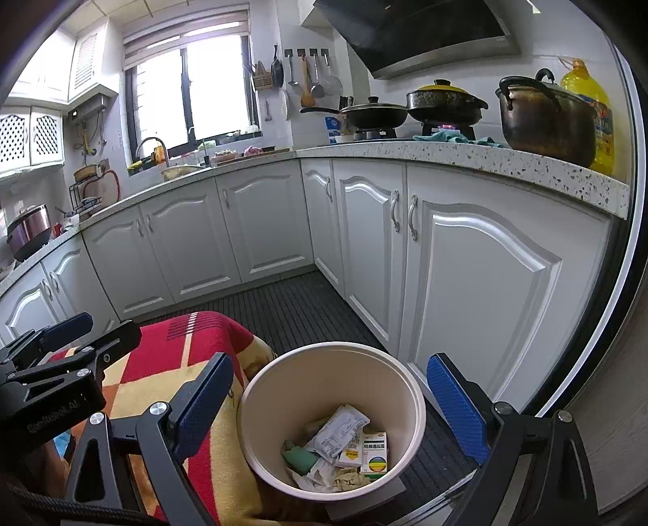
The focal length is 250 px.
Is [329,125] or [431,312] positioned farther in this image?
[329,125]

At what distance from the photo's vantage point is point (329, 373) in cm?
44.4

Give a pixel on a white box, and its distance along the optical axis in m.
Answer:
(375, 451), 0.413 m

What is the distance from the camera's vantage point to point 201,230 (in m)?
1.238

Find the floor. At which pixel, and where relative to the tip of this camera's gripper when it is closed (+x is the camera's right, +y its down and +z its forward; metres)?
[292,308], offset (-0.181, 0.078, 1.176)

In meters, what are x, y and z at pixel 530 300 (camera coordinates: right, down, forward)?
(0.332, 0.023, 0.305)

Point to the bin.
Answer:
[407,389]

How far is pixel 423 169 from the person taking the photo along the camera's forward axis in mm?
457

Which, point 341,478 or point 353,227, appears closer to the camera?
point 341,478

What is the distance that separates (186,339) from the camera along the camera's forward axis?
363 millimetres

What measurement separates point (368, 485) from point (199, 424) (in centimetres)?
23.8

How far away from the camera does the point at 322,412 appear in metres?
0.492

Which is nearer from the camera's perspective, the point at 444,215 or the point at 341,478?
the point at 341,478

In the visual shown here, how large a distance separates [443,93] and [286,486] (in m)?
0.934

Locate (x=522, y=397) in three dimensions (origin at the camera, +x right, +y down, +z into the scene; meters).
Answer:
(0.383, 0.217, 0.338)

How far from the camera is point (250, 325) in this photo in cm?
122.1

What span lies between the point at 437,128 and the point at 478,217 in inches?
19.87

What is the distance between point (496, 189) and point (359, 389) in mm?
434

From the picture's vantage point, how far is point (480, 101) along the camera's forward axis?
19.03 inches

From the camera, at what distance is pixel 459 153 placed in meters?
0.326
